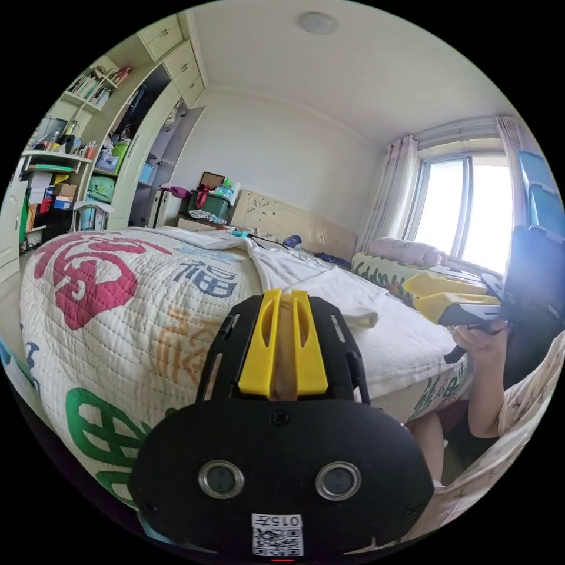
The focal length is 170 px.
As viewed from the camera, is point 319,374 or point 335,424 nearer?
point 335,424

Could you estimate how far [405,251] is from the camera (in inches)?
55.08

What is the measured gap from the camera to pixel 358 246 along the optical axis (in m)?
2.92

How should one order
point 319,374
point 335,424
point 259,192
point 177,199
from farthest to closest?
point 259,192 > point 177,199 > point 319,374 > point 335,424

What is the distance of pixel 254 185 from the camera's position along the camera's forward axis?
2.49m

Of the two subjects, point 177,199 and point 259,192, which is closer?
point 177,199

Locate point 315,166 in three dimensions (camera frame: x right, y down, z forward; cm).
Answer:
(57.8, -223.1, 254.8)

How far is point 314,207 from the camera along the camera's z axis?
2806 millimetres

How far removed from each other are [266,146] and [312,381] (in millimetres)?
3389

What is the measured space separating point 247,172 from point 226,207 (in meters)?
0.76

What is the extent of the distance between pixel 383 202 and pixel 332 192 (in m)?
0.97

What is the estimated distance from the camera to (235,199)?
8.187ft

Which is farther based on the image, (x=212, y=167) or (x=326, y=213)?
(x=326, y=213)

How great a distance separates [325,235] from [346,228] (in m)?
0.48

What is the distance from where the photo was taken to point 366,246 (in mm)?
2666

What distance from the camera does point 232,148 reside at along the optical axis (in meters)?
2.18

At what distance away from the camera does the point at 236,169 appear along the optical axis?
7.664 ft

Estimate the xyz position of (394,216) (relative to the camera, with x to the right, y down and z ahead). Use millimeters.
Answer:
(1737, -1119, 2138)

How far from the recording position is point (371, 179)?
108.35 inches

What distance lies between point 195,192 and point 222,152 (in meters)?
0.99

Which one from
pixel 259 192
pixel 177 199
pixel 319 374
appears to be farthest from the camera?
pixel 259 192

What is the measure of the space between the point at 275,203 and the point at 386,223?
6.260 ft

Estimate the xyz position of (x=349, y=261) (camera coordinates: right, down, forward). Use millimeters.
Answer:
(1325, -541, 3203)
